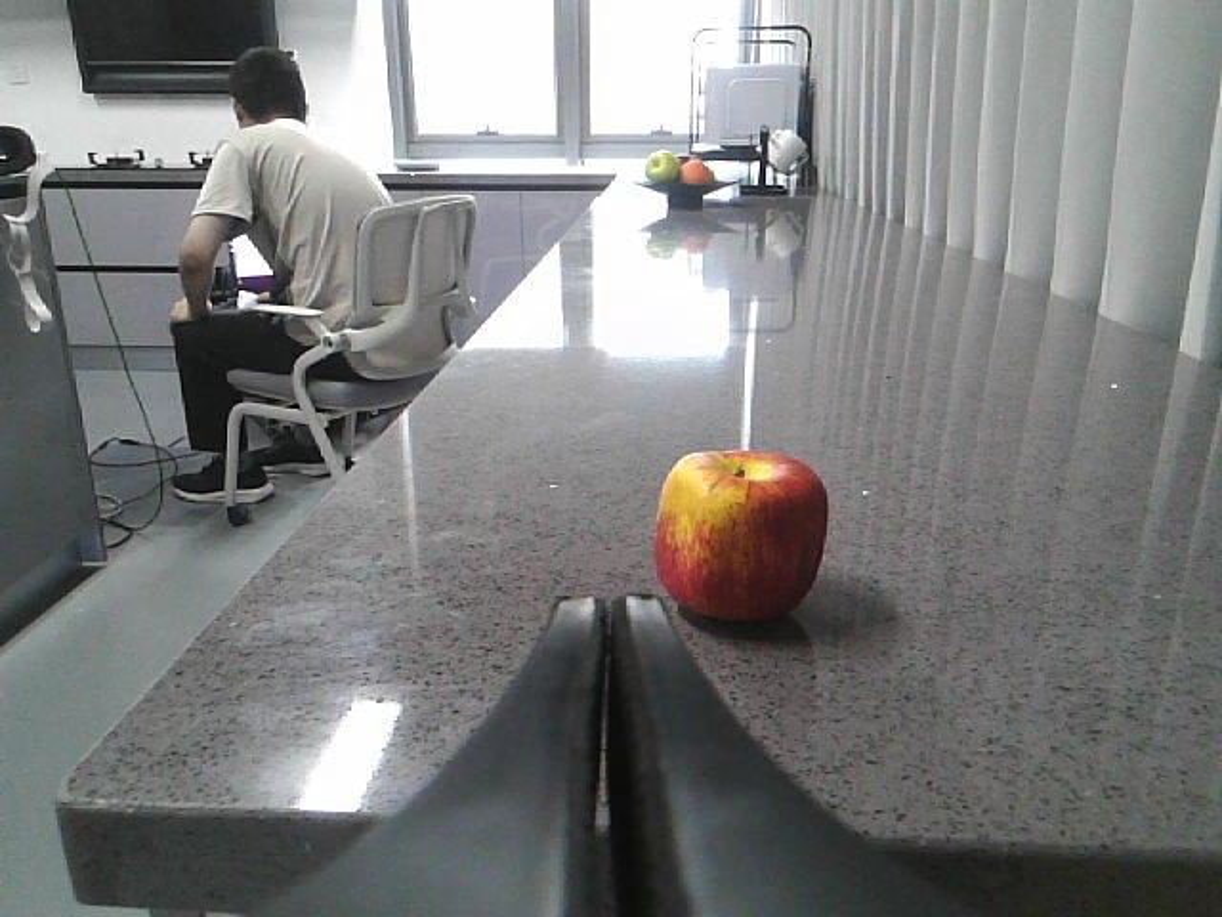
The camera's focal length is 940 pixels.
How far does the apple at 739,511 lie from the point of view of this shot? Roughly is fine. 36 centimetres
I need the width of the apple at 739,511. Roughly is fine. 7 centimetres
